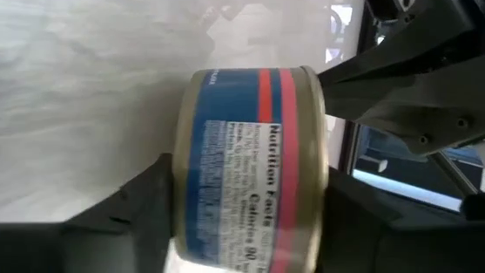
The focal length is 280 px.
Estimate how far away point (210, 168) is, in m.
0.083
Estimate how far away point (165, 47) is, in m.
0.135
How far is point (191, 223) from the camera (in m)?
0.085
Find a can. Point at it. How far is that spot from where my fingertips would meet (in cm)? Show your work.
Where the fingertips would meet: at (234, 168), depth ≈ 11.0 cm
Can: at (250, 167), depth ≈ 8.1 cm
Ahead = object depth - fingertip depth = 8.1 - 11.0 = -2.9 cm
Right of the fingertips ≈ 0.2 cm
Down from the fingertips ≈ -0.5 cm
Total distance = √(ahead² + right² + down²) = √((-2.9)² + 0.2² + (-0.5)²) = 2.9 cm
